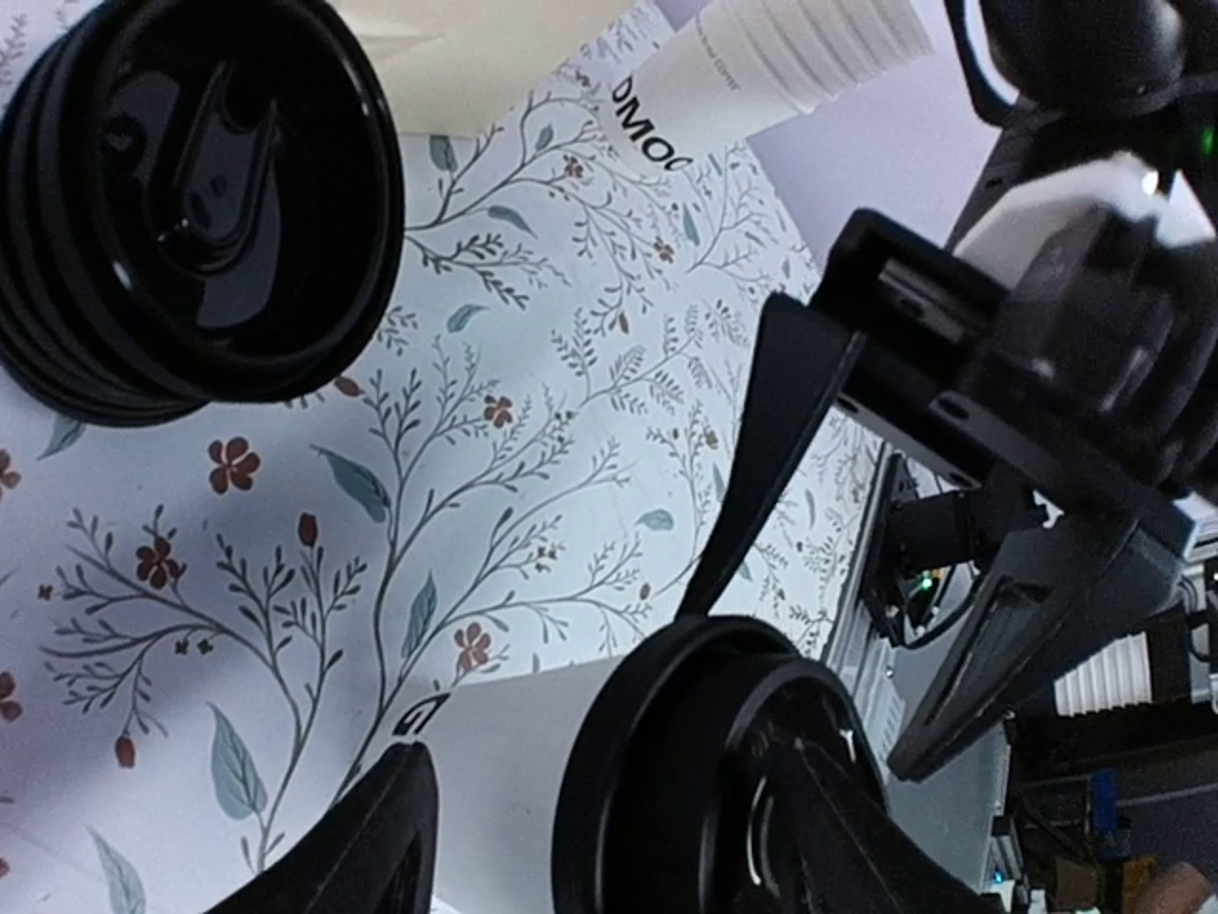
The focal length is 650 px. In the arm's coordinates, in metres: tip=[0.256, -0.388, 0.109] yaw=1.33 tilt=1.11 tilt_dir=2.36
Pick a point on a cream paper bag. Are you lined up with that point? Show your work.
Cream paper bag: at (453, 61)
Where the gripper would land if lowered straight down: (605, 776)
Error right in the picture ≈ -0.022 m
Error up in the picture ≈ 0.227 m
Picture right, in the arm's axes = (cos(yaw), sin(yaw)) = (cos(1.33), sin(1.33)) = (0.238, 0.971)
Picture up, in the arm's axes = (-sin(yaw), cos(yaw)) = (-0.971, 0.238)
Move = error right × picture right + error up × picture up = -0.022 × (0.238, 0.971) + 0.227 × (-0.971, 0.238) = (-0.226, 0.033) m
Goal = tip + move = (0.256, -0.388) + (-0.226, 0.033) = (0.030, -0.355) m
Distance to move = √((-0.226)² + 0.033²) = 0.228 m
Lined up (within 0.02 m)? 0.228 ≥ 0.02, so no
